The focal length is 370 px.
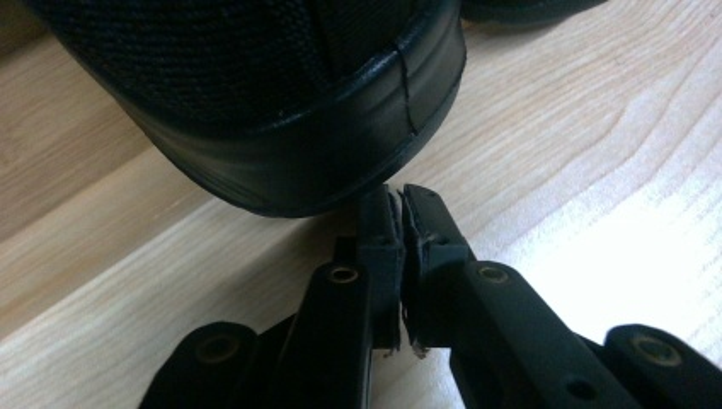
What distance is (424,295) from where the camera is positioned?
0.077 metres

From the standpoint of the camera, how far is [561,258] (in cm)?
11.0

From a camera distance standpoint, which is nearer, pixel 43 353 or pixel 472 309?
pixel 472 309

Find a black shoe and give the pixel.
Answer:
(281,103)

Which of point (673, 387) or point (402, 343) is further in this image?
point (402, 343)

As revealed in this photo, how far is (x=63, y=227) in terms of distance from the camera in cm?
10.5

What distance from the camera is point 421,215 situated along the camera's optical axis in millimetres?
84

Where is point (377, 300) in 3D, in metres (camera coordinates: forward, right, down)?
(0.078, 0.003, 0.020)

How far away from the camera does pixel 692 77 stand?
11.9cm

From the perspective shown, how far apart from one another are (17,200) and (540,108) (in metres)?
0.165

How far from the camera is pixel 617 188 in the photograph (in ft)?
0.372

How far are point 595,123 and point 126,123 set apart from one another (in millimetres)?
149

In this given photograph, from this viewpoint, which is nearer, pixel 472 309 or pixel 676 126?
pixel 472 309

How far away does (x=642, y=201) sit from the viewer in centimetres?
11.2

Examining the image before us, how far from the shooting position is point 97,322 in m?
0.110

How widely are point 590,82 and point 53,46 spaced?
17.7 centimetres

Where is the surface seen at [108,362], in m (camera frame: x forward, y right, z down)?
(0.108, -0.074, 0.046)
